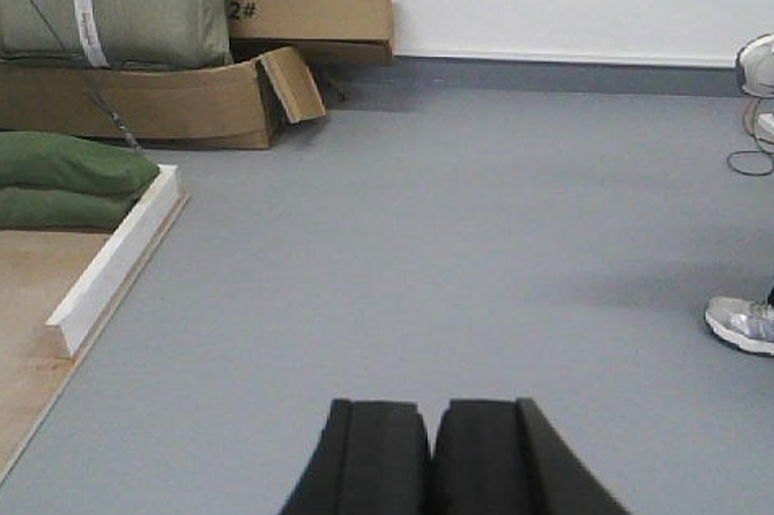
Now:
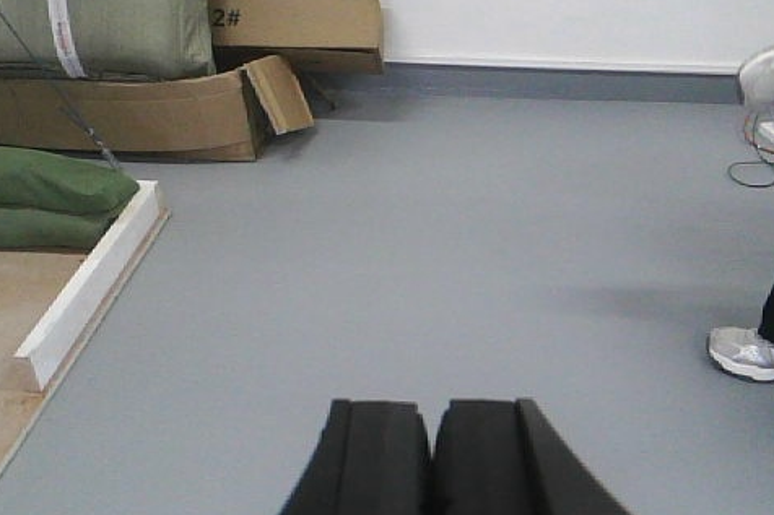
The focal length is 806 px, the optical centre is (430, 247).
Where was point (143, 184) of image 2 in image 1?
[164, 168]
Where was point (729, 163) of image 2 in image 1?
[728, 152]
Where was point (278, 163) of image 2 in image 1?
[291, 151]
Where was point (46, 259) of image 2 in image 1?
[71, 238]
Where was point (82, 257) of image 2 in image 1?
[106, 236]
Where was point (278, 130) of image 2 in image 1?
[292, 119]
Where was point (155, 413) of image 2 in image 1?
[178, 379]
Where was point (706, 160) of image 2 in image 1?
[706, 150]
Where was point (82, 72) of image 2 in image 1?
[104, 61]
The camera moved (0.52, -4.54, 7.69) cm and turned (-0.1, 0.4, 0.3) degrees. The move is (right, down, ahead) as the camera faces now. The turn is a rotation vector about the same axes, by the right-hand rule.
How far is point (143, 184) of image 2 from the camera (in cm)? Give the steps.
Match in image 1: (164, 168)
Lens distortion: small
Corrected for the turn = (164, 168) rotated by (0.1, -0.4, -0.3) degrees = (157, 168)
Parallax in y = 168 − 184 = -16 px
Pixels from centre = 168 − 247 = -79 px
Depth = (focal length × move down − pixels from centre × move ahead) / parallax = (806 × (-4.54) − (-79) × 7.69) / (-16) = (-3659.24 − (-607.51)) / (-16) = -3051.73 / (-16) = 190.7 cm
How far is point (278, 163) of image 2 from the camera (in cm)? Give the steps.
Match in image 1: (291, 151)
Lens distortion: small
Corrected for the turn = (291, 151) rotated by (0.1, -0.4, -0.3) degrees = (285, 150)
Parallax in y = 150 − 163 = -13 px
Pixels from centre = 150 − 247 = -97 px
Depth = (focal length × move down − pixels from centre × move ahead) / parallax = (806 × (-4.54) − (-97) × 7.69) / (-13) = (-3659.24 − (-745.93)) / (-13) = -2913.31 / (-13) = 224.1 cm
